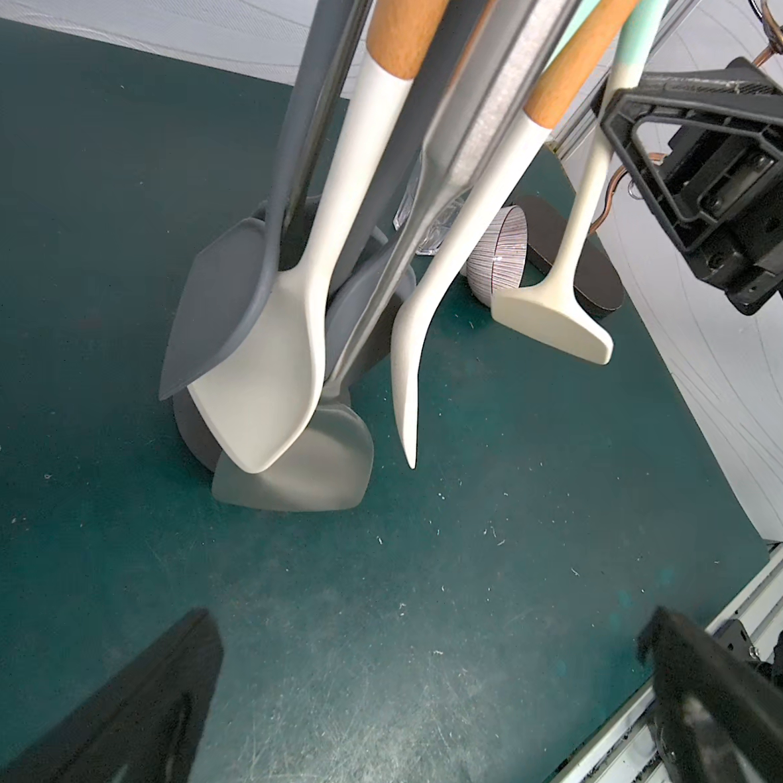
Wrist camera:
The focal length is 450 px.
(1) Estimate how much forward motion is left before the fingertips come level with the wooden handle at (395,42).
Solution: 73 mm
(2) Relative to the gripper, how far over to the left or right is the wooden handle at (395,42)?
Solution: left by 10 mm
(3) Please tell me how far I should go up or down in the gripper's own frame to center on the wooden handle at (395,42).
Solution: up by 109 mm
